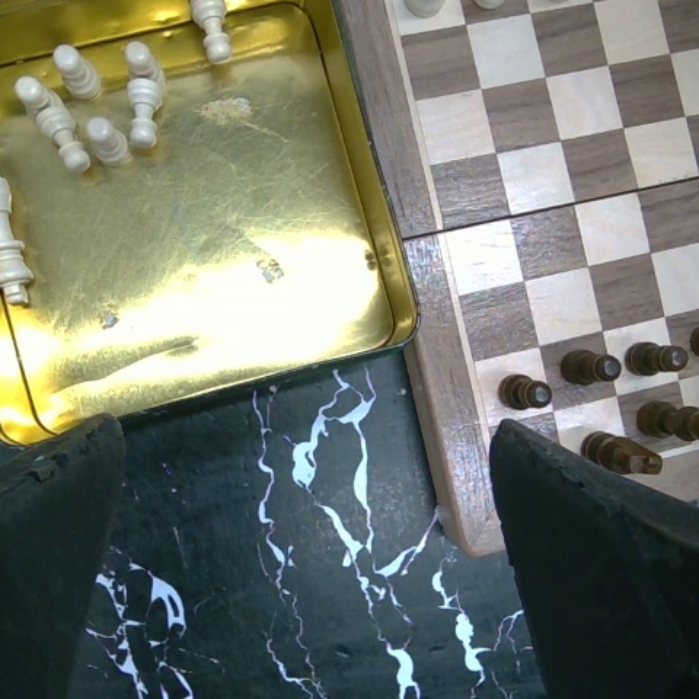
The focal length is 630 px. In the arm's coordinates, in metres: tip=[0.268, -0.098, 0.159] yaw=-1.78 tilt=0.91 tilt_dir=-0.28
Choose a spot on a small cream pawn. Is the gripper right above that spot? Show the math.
Small cream pawn: at (79, 73)
Where the gripper would land: (280, 404)
Error right in the picture ≈ -0.087 m
Error up in the picture ≈ 0.140 m
Picture right, in the arm's axes = (cos(yaw), sin(yaw)) = (cos(-1.78), sin(-1.78)) = (-0.208, -0.978)
Picture up, in the arm's axes = (-sin(yaw), cos(yaw)) = (0.978, -0.208)
Move = error right × picture right + error up × picture up = -0.087 × (-0.208, -0.978) + 0.140 × (0.978, -0.208) = (0.155, 0.056) m
New position = tip + move = (0.268, -0.098) + (0.155, 0.056) = (0.423, -0.042) m
Distance to move = √(0.155² + 0.056²) = 0.165 m
Lined up (within 0.02 m)? 0.165 ≥ 0.02, so no
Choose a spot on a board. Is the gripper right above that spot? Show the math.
Board: at (683, 153)
Where the gripper would land: (280, 404)
Error right in the picture ≈ 0.182 m
Error up in the picture ≈ 0.115 m
Picture right, in the arm's axes = (cos(yaw), sin(yaw)) = (cos(-1.78), sin(-1.78)) = (-0.208, -0.978)
Picture up, in the arm's axes = (-sin(yaw), cos(yaw)) = (0.978, -0.208)
Move = error right × picture right + error up × picture up = 0.182 × (-0.208, -0.978) + 0.115 × (0.978, -0.208) = (0.075, -0.202) m
New position = tip + move = (0.268, -0.098) + (0.075, -0.202) = (0.343, -0.300) m
Distance to move = √(0.075² + (-0.202)²) = 0.215 m
Lined up (within 0.02 m)? 0.215 ≥ 0.02, so no
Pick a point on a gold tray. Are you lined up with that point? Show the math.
Gold tray: at (216, 261)
Where the gripper would land: (280, 404)
Error right in the picture ≈ -0.030 m
Error up in the picture ≈ 0.065 m
Picture right, in the arm's axes = (cos(yaw), sin(yaw)) = (cos(-1.78), sin(-1.78)) = (-0.208, -0.978)
Picture up, in the arm's axes = (-sin(yaw), cos(yaw)) = (0.978, -0.208)
Move = error right × picture right + error up × picture up = -0.030 × (-0.208, -0.978) + 0.065 × (0.978, -0.208) = (0.070, 0.016) m
New position = tip + move = (0.268, -0.098) + (0.070, 0.016) = (0.338, -0.082) m
Distance to move = √(0.070² + 0.016²) = 0.072 m
Lined up (within 0.02 m)? 0.072 ≥ 0.02, so no
